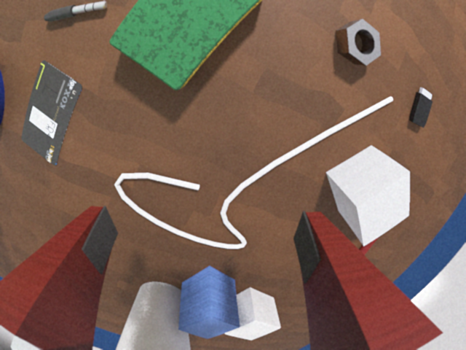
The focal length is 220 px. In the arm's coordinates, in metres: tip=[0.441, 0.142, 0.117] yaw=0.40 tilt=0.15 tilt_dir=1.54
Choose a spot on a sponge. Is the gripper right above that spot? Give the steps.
Sponge: at (177, 34)
Where the gripper would land: (206, 146)
Error right in the picture ≈ -0.017 m
Error up in the picture ≈ 0.082 m
Picture right, in the arm's axes = (cos(yaw), sin(yaw)) = (cos(0.40), sin(0.40)) = (0.921, 0.389)
Picture up, in the arm's axes = (-sin(yaw), cos(yaw)) = (-0.389, 0.921)
Move = error right × picture right + error up × picture up = -0.017 × (0.921, 0.389) + 0.082 × (-0.389, 0.921) = (-0.048, 0.069) m
Goal = tip + move = (0.441, 0.142) + (-0.048, 0.069) = (0.393, 0.211) m
Distance to move = √((-0.048)² + 0.069²) = 0.084 m
Lined up (within 0.02 m)? 0.084 ≥ 0.02, so no
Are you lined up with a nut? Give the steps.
Nut: at (366, 39)
Where the gripper would land: (206, 146)
Error right in the picture ≈ 0.124 m
Error up in the picture ≈ 0.100 m
Picture right, in the arm's axes = (cos(yaw), sin(yaw)) = (cos(0.40), sin(0.40)) = (0.921, 0.389)
Picture up, in the arm's axes = (-sin(yaw), cos(yaw)) = (-0.389, 0.921)
Move = error right × picture right + error up × picture up = 0.124 × (0.921, 0.389) + 0.100 × (-0.389, 0.921) = (0.075, 0.140) m
Goal = tip + move = (0.441, 0.142) + (0.075, 0.140) = (0.516, 0.282) m
Distance to move = √(0.075² + 0.140²) = 0.159 m
Lined up (within 0.02 m)? 0.159 ≥ 0.02, so no
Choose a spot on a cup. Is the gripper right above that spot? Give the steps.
Cup: at (154, 320)
Where the gripper would land: (206, 146)
Error right in the picture ≈ -0.064 m
Error up in the picture ≈ -0.173 m
Picture right, in the arm's axes = (cos(yaw), sin(yaw)) = (cos(0.40), sin(0.40)) = (0.921, 0.389)
Picture up, in the arm's axes = (-sin(yaw), cos(yaw)) = (-0.389, 0.921)
Move = error right × picture right + error up × picture up = -0.064 × (0.921, 0.389) + (-0.173) × (-0.389, 0.921) = (0.008, -0.184) m
Goal = tip + move = (0.441, 0.142) + (0.008, -0.184) = (0.449, -0.042) m
Distance to move = √(0.008² + (-0.184)²) = 0.184 m
Lined up (within 0.02 m)? 0.184 ≥ 0.02, so no
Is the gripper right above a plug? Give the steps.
Plug: at (73, 11)
Where the gripper would land: (206, 146)
Error right in the picture ≈ -0.103 m
Error up in the picture ≈ 0.118 m
Picture right, in the arm's axes = (cos(yaw), sin(yaw)) = (cos(0.40), sin(0.40)) = (0.921, 0.389)
Picture up, in the arm's axes = (-sin(yaw), cos(yaw)) = (-0.389, 0.921)
Move = error right × picture right + error up × picture up = -0.103 × (0.921, 0.389) + 0.118 × (-0.389, 0.921) = (-0.141, 0.069) m
Goal = tip + move = (0.441, 0.142) + (-0.141, 0.069) = (0.300, 0.211) m
Distance to move = √((-0.141)² + 0.069²) = 0.157 m
Lined up (within 0.02 m)? 0.157 ≥ 0.02, so no
